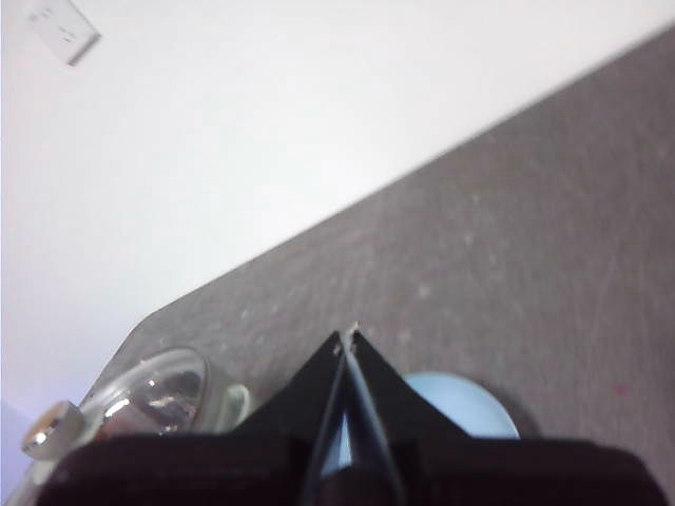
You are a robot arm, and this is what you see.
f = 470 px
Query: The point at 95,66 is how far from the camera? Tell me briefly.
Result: The point at 95,66 sits 0.809 m from the camera.
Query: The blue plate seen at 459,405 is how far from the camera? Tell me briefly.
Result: The blue plate seen at 459,405 sits 0.385 m from the camera.
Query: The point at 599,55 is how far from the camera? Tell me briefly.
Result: The point at 599,55 sits 0.690 m from the camera.
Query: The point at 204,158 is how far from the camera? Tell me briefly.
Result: The point at 204,158 sits 0.875 m from the camera.
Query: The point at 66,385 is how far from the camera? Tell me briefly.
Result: The point at 66,385 sits 1.320 m from the camera.
